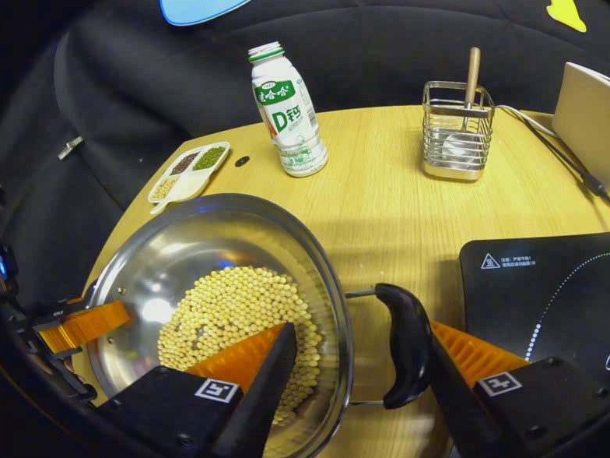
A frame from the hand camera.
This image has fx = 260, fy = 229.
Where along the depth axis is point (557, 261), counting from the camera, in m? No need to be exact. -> About 0.10 m.
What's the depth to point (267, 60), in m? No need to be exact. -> About 0.21 m.
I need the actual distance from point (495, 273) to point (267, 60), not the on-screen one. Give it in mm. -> About 302 mm.
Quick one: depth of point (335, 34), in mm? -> About 371 mm.
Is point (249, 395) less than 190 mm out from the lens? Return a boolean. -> True
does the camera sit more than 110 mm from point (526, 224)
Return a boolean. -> True
